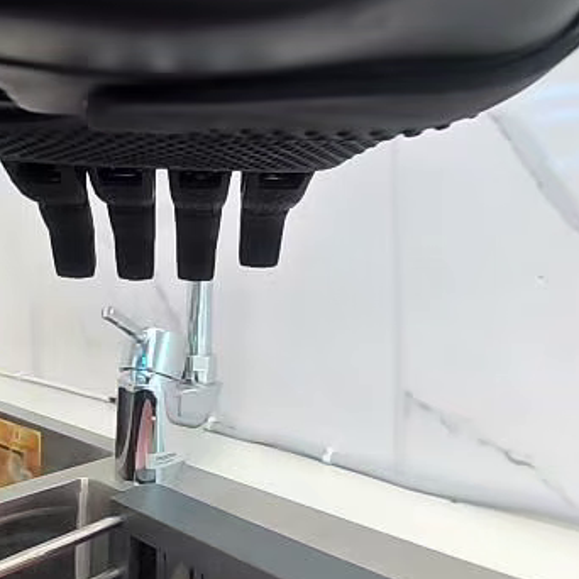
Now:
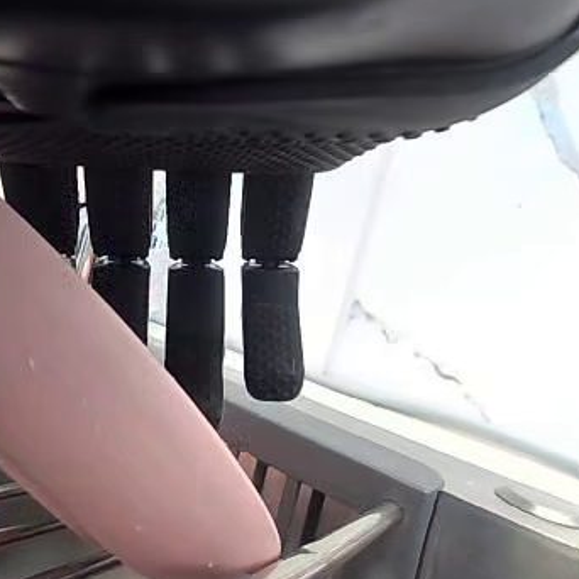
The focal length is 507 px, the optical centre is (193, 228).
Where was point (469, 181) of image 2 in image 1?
[485, 260]
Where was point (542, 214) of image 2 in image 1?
[568, 285]
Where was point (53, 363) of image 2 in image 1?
out of view
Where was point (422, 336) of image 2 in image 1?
[483, 422]
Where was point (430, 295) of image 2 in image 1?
[480, 379]
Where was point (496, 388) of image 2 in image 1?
[573, 470]
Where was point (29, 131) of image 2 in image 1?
on the gripper
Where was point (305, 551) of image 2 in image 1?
out of view
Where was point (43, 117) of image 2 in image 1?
on the gripper
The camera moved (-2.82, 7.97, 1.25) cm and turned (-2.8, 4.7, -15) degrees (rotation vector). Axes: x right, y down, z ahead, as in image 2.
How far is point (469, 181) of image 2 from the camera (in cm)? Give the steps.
In image 1: (485, 260)
Lens distortion: small
Corrected for the turn = (485, 260) rotated by (2.8, -4.7, 15) degrees = (417, 300)
Parallax in y = 300 - 181 = 119 px
Pixels from centre = 300 - 228 = 72 px
Depth = (focal length * move down - pixels from centre * move ahead) / parallax = (507 * 7.97 - 72 * 1.25) / 119 = (4040.79 - 90) / 119 = 3950.79 / 119 = 33.2 cm
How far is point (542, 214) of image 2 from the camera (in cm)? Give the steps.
In image 1: (568, 285)
Lens distortion: small
Corrected for the turn = (568, 285) rotated by (2.8, -4.7, 15) degrees = (483, 342)
Parallax in y = 342 - 214 = 128 px
Pixels from centre = 342 - 228 = 114 px
Depth = (focal length * move down - pixels from centre * move ahead) / parallax = (507 * 7.97 - 114 * 1.25) / 128 = (4040.79 - 142.5) / 128 = 3898.29 / 128 = 30.5 cm
